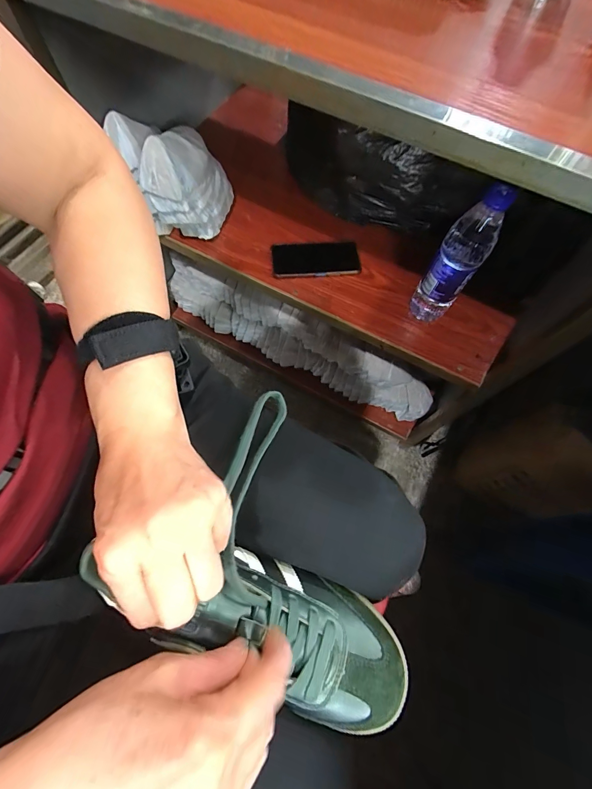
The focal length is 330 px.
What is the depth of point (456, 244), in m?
0.467
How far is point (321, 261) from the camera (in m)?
0.620
